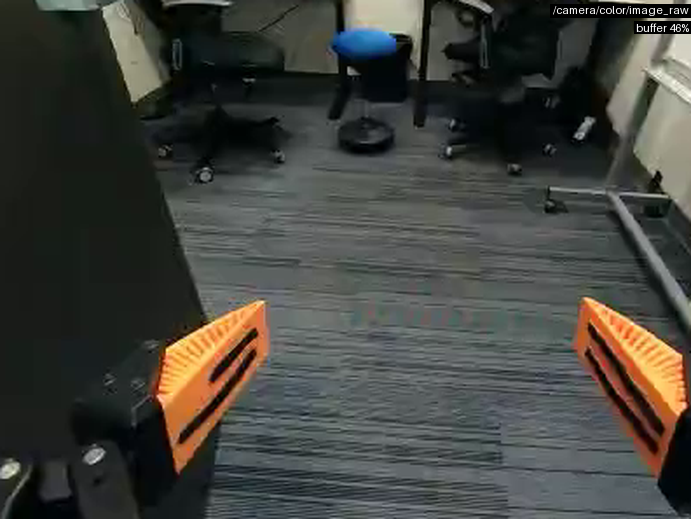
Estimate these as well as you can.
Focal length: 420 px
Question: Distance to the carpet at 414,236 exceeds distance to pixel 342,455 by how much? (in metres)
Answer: 0.61 m.

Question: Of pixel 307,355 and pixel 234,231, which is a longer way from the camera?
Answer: Pixel 234,231.

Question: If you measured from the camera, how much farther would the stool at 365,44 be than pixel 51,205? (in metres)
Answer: 1.35 m.

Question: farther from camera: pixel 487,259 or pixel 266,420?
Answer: Pixel 487,259.

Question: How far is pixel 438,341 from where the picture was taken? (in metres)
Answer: 1.32 m.

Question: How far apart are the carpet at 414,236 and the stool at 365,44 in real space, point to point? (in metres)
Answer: 0.96 m.

